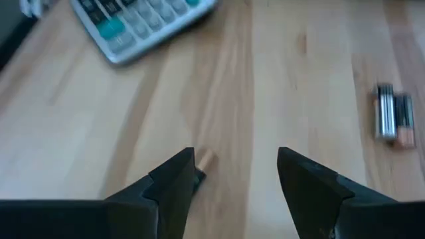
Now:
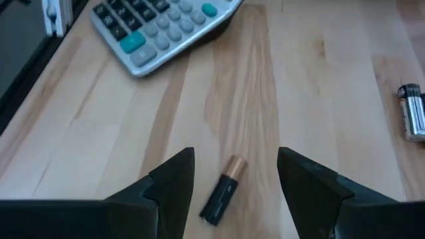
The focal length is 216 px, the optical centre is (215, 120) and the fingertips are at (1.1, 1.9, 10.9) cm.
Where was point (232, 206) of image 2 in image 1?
[199, 198]
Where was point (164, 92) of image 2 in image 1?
[140, 81]
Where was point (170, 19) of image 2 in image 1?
[151, 5]
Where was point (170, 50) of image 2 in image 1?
[149, 38]
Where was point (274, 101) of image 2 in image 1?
[251, 95]
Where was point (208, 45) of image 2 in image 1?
[190, 34]
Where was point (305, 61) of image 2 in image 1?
[286, 56]
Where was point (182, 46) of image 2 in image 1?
[162, 35]
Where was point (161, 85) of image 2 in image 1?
[138, 74]
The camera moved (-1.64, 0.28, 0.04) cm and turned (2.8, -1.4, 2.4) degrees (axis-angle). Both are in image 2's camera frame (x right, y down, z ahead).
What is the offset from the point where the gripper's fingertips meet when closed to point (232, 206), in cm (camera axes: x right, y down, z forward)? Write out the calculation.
Same point in image 1: (199, 198)
Lens distortion: small
With the camera's turn undone = (199, 198) rotated by (-2.8, 1.4, -2.4) degrees = (208, 211)
Shift in x = 208 - 232 = -24 px
Pixels from centre = 208 - 215 = -7 px
Depth = (focal length · move right - pixels from centre · move ahead) / shift = (216 · (-1.64) - (-7) · 0.04) / (-24) = (-354.24 - (-0.28)) / (-24) = -353.96 / (-24) = 14.7 cm
Right of the camera = (x - centre x) · depth / focal length = (232 - 215) · 14.7 / 216 = 1.2 cm
Down from the camera = (y - centre y) · depth / focal length = (206 - 120) · 14.7 / 216 = 5.9 cm
Offset = (right, down, depth) - fingertips = (1.2, 5.9, 14.7) - (1.1, 1.9, 10.9) = (0.1, 4.0, 3.8) cm
Would closing now pinch that exact spot? no
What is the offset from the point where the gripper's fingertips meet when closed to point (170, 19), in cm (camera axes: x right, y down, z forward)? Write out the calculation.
Same point in image 1: (151, 5)
Lens distortion: small
With the camera's turn undone = (151, 5) rotated by (-2.8, 1.4, -2.4) degrees = (154, 22)
Shift in x = 154 - 170 = -16 px
Pixels from centre = 154 - 215 = -61 px
Depth = (focal length · move right - pixels from centre · move ahead) / shift = (216 · (-1.64) - (-61) · 0.04) / (-16) = (-354.24 - (-2.44)) / (-16) = -351.8 / (-16) = 22.0 cm
Right of the camera = (x - centre x) · depth / focal length = (170 - 215) · 22.0 / 216 = -4.6 cm
Down from the camera = (y - centre y) · depth / focal length = (19 - 120) · 22.0 / 216 = -10.3 cm
Offset = (right, down, depth) - fingertips = (-4.6, -10.3, 22.0) - (1.1, 1.9, 10.9) = (-5.7, -12.2, 11.1) cm
Would closing now pinch that exact spot? no
